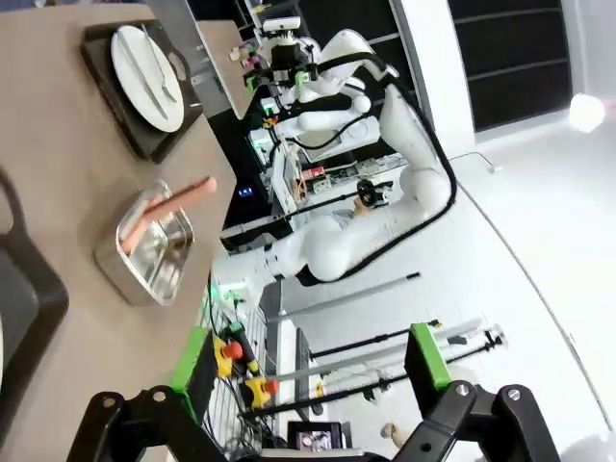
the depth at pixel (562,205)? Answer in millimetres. about 3119mm
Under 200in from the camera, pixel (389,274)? yes
